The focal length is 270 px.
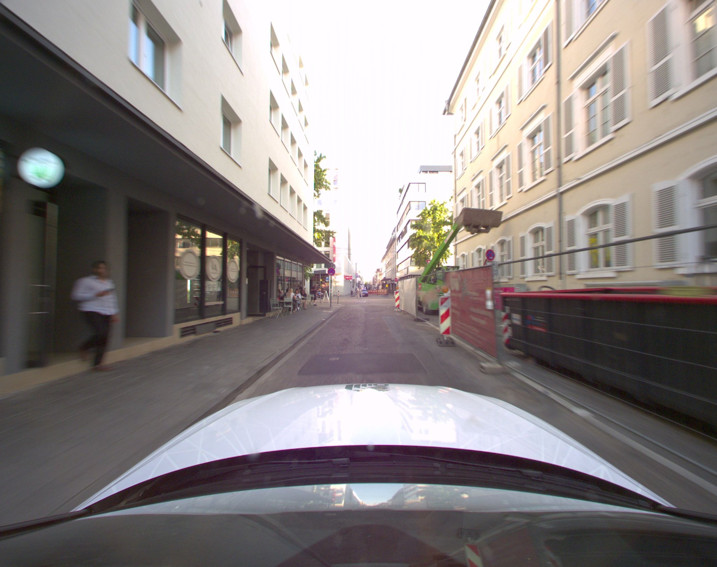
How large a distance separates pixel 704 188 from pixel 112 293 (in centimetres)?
1226

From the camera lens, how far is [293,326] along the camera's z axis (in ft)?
32.8

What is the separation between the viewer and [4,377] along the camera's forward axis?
3.43 meters

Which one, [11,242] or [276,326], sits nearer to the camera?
[11,242]

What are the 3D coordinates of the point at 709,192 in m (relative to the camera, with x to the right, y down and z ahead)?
(7.68, -1.96, 5.95)

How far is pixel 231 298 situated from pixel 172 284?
3.60 meters

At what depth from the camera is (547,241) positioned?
10318mm

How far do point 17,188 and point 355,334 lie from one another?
727 centimetres

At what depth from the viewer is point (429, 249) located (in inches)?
1495

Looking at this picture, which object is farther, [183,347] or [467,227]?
[467,227]

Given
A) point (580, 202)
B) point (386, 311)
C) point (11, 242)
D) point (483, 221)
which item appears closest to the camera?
point (11, 242)

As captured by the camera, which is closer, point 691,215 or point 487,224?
point 691,215

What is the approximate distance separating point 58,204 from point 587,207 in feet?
43.0

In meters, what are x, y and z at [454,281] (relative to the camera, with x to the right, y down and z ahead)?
(2.50, -0.01, 7.40)

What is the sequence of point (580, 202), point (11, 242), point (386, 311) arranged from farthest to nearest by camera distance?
point (386, 311) > point (580, 202) > point (11, 242)

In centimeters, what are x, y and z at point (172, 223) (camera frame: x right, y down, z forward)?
(-451, -137, 635)

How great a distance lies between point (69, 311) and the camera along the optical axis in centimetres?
463

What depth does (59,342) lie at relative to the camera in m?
4.61

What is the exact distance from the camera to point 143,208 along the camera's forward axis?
5.79 metres

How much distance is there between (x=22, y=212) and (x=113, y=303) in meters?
1.72

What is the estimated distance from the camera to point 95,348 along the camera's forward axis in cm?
441

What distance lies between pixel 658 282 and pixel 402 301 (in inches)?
546

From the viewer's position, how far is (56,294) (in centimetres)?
451
